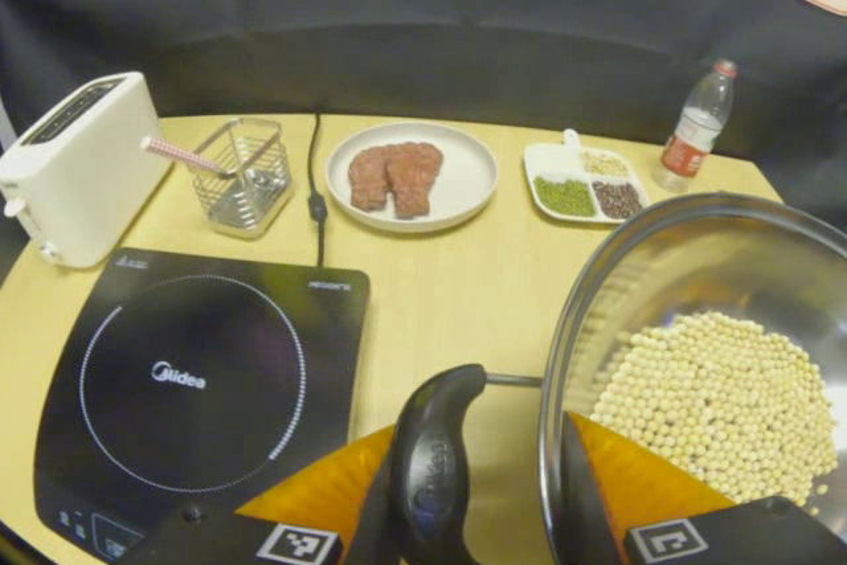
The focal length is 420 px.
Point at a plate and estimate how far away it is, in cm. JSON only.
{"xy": [467, 177], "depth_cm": 40.7}
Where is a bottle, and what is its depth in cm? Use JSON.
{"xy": [708, 105], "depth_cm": 42.2}
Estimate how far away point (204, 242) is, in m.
0.31
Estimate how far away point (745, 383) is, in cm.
19.6
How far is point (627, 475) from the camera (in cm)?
9.3
